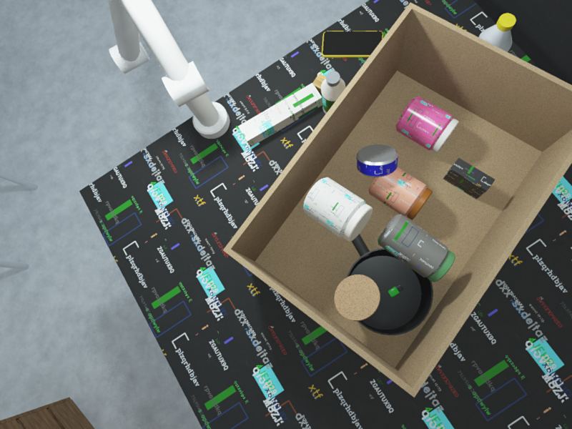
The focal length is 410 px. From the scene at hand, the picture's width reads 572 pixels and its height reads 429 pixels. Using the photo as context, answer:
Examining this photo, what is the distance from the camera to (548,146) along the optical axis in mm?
887

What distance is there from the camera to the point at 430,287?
2.635 ft

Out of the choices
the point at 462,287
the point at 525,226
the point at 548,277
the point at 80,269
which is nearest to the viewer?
the point at 525,226

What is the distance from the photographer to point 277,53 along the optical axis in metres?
1.950

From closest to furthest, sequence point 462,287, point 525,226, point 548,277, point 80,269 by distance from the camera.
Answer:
point 525,226 < point 462,287 < point 548,277 < point 80,269

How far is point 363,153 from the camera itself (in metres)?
0.863

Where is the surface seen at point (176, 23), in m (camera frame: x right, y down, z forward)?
(-0.550, -0.962, 2.062)

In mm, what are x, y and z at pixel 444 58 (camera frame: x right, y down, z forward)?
(333, -327, 859)

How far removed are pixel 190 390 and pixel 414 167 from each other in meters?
0.714

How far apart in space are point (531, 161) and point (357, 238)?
448mm

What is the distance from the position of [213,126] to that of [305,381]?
2.063ft

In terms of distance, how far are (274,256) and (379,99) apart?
45.8cm

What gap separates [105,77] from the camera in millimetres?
2049

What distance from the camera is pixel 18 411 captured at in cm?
174.2

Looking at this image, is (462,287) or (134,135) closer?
(462,287)

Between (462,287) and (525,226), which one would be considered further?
(462,287)

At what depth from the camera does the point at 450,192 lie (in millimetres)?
924

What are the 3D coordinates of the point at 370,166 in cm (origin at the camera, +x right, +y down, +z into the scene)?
(17.3, -9.7, 83.3)

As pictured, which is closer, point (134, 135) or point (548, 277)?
point (548, 277)

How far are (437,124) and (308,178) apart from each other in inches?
11.75

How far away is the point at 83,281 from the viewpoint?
1.831 metres

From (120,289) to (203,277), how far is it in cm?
101.3

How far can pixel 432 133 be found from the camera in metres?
0.877
